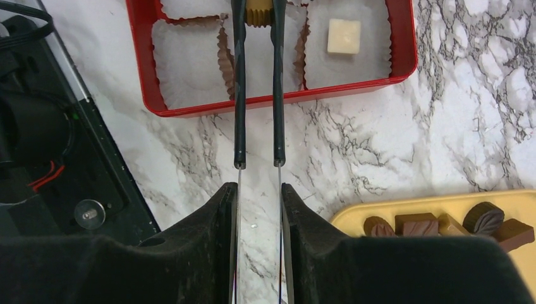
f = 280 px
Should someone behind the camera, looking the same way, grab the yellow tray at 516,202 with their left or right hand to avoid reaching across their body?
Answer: right
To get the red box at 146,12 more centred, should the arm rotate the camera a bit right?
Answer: no
